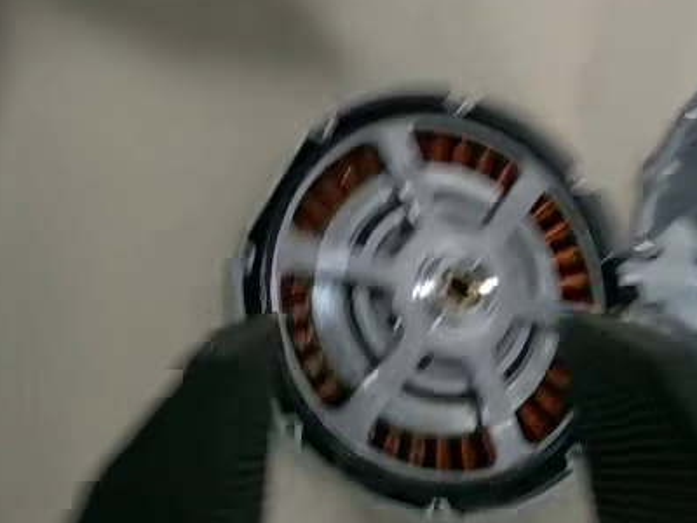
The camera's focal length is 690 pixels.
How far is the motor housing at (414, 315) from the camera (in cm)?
14.9
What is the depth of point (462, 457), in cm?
14.3
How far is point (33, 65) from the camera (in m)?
0.17
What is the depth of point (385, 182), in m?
0.15
